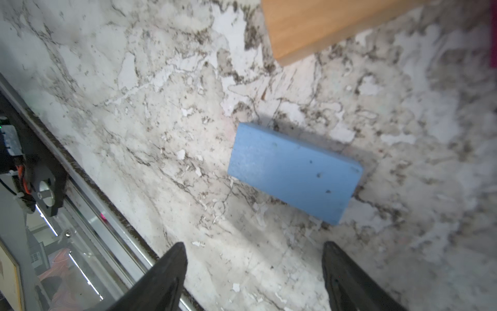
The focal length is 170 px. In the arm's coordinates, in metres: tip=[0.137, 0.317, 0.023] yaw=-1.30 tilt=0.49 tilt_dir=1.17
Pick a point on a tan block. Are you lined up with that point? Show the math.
Tan block: pixel (308, 26)
Spot straight below the gripper: (262, 232)
Offset right in the picture: about 0.024 m
Offset up in the picture: about 0.102 m
Picture right, in the arm's axes = (cos(yaw), sin(yaw)) = (cos(-1.30), sin(-1.30)) = (0.267, -0.964)
Picture up, in the arm's axes = (-sin(yaw), cos(yaw)) = (0.964, 0.267)
Move = offset right * picture right + offset up * picture up = 0.024 * (0.267, -0.964) + 0.102 * (0.964, 0.267) = (0.105, 0.004) m
New position = tip + move = (0.137, 0.317) + (0.105, 0.004) = (0.242, 0.321) m
Length of the move = sqrt(0.105^2 + 0.004^2) = 0.105 m
Lined up (within 0.02 m)? 0.105 >= 0.02, so no
